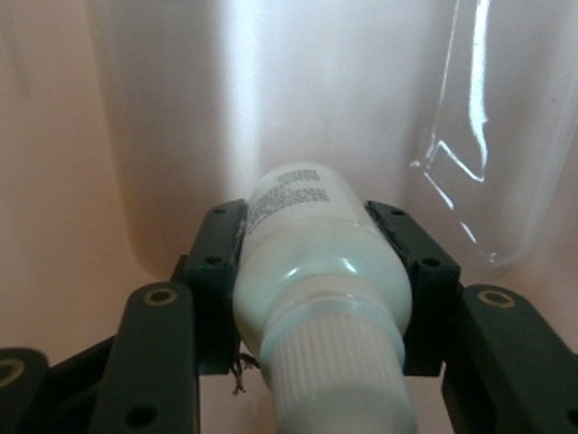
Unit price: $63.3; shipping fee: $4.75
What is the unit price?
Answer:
The unit price is $63.3.
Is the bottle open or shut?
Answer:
Shut, with its cap on
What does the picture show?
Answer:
A white bottle with a ribbed cap and printed label is held between two black gripper fingers in front of a pale, smooth surface.
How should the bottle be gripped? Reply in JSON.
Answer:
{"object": "bottle", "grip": "hold the body from both sides", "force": "gentle but firm", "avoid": "twisting the cap"}
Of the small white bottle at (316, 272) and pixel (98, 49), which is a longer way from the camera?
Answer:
Looks like pixel (98, 49).
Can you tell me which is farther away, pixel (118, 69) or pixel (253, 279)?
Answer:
The more distant is pixel (118, 69).
